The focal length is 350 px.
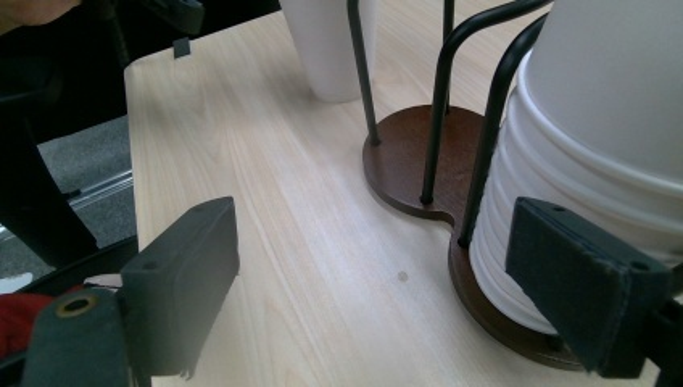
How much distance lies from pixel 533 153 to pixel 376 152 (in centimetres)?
15.5

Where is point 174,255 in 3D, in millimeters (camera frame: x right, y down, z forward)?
(-33, 12, 68)

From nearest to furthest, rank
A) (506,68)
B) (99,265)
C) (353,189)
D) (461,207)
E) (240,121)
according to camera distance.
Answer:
(506,68), (461,207), (353,189), (240,121), (99,265)

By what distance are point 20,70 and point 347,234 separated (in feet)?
1.166

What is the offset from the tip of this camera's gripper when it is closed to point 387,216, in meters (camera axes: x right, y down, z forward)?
(0.023, 0.010, 0.125)

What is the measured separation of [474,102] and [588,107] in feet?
0.733

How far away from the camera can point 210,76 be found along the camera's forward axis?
38.4 centimetres

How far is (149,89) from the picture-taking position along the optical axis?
1.260ft

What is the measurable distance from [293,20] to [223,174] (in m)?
0.134

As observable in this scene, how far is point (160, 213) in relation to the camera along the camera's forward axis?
269 mm

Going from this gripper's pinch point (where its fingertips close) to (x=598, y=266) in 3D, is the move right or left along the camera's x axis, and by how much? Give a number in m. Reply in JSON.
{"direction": "right", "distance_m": 0.040}

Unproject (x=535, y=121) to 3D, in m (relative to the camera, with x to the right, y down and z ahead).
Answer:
(0.060, -0.022, 0.107)

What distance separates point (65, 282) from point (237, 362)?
0.335 m

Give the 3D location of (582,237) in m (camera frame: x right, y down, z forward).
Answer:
(0.050, 0.009, 0.073)

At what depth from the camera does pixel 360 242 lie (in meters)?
0.228

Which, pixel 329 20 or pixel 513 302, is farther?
pixel 329 20

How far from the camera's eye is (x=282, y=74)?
366mm

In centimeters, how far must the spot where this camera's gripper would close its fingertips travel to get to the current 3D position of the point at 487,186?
7.7

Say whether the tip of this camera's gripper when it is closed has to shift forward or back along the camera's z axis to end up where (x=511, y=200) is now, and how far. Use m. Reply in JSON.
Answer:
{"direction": "forward", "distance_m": 0.021}

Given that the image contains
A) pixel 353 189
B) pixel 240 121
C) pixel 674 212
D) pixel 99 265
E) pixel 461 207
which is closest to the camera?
pixel 674 212

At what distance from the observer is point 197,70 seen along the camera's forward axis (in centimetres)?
39.6

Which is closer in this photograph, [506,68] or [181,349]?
[181,349]

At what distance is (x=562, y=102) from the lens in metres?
0.097

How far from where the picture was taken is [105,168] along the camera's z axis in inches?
51.08

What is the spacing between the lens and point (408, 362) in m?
0.181

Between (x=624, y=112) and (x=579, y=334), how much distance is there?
53mm

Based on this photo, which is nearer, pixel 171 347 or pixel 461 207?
pixel 171 347
